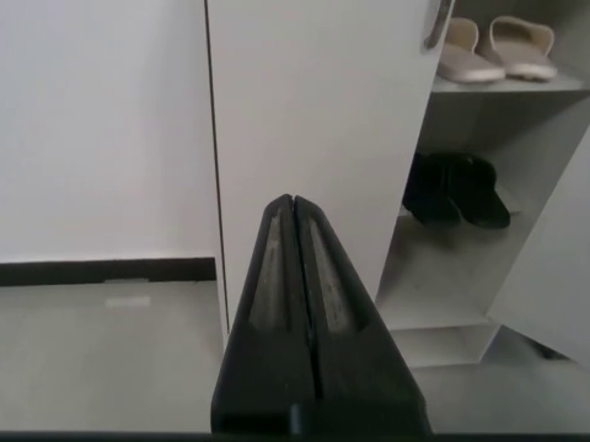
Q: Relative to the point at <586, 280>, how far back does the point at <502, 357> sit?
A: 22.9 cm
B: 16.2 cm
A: A
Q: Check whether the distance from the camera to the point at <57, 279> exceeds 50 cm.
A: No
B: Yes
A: B
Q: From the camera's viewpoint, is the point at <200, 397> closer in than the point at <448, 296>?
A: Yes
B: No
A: A
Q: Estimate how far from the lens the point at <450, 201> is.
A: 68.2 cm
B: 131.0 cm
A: A
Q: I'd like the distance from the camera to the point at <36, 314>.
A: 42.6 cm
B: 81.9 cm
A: B
